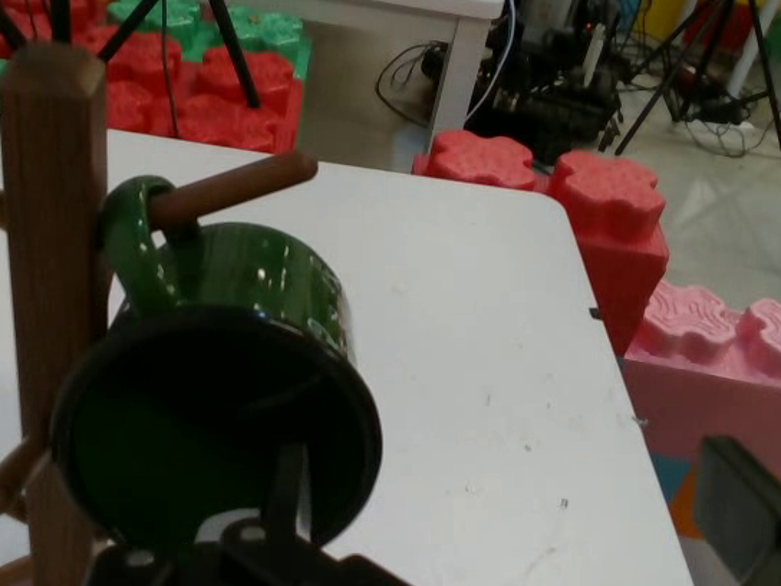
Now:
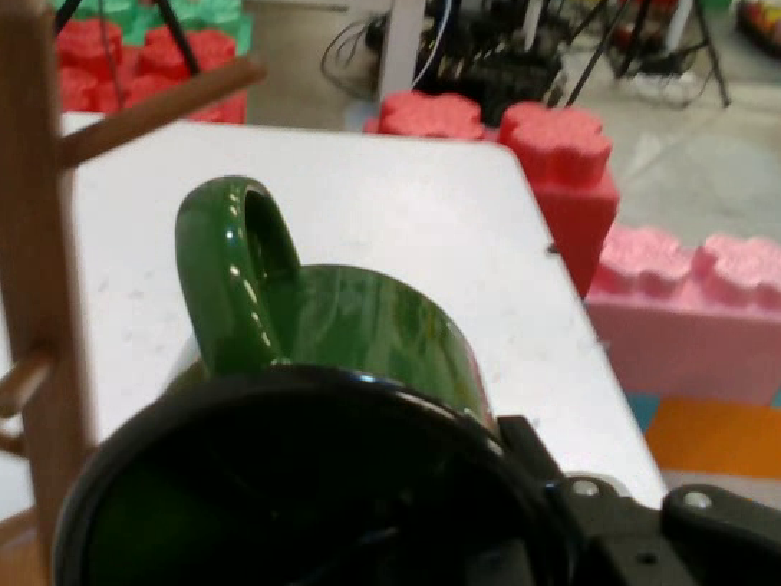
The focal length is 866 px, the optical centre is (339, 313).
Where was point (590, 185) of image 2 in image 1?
[640, 241]
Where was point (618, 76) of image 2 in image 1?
[675, 120]
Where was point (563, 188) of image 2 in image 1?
[612, 242]
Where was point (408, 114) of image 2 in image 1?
[460, 153]
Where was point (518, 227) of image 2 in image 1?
[563, 285]
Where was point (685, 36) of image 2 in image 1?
[748, 83]
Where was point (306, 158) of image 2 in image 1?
[352, 195]
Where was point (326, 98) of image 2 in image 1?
[378, 120]
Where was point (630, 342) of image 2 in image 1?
[668, 403]
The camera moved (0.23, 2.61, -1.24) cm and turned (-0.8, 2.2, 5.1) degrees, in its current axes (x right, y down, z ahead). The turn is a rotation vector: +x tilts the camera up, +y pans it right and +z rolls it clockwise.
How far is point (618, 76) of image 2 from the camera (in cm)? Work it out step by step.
Same point in image 1: (675, 120)
Lens distortion: small
Corrected for the turn = (675, 120) rotated by (0.8, -2.2, -5.1) degrees = (620, 83)
Disparity in y = 83 − 76 = 7 px, too small to triangulate
Depth ≈ 247.3 cm
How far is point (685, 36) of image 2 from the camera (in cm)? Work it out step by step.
Same point in image 1: (748, 83)
Lens distortion: small
Corrected for the turn = (748, 83) rotated by (0.8, -2.2, -5.1) degrees = (687, 40)
Disparity in y = 40 − 36 = 4 px, too small to triangulate
Depth ≈ 278.9 cm
